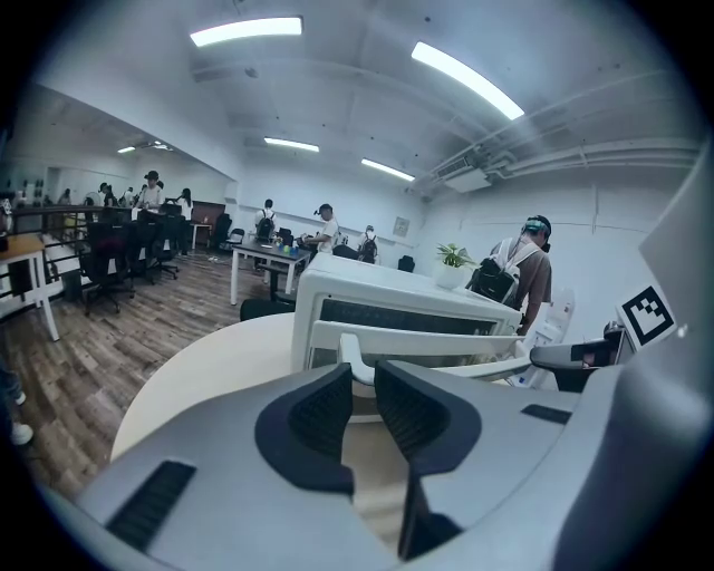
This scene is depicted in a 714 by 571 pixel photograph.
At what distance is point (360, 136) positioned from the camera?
2.871 metres

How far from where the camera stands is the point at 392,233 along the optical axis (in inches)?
185.89

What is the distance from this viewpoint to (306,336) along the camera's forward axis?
0.593 ft

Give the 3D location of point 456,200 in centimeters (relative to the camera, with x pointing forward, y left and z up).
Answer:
(350.8, -235.6, 197.5)

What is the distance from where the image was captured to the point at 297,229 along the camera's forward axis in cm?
414.2

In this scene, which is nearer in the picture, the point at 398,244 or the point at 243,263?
the point at 243,263

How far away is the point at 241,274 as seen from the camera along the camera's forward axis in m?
2.851

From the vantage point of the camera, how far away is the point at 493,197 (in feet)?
8.095

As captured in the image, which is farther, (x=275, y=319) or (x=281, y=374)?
(x=275, y=319)

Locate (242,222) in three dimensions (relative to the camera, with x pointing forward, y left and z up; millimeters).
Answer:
(3846, 3123, 1588)

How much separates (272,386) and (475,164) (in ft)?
11.669

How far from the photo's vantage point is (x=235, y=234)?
3836mm

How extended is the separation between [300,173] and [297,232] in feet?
5.109

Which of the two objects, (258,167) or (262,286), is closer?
(262,286)

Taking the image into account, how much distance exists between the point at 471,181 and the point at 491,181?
382mm

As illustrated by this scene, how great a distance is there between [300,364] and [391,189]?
503.8 cm

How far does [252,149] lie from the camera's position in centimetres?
329.9
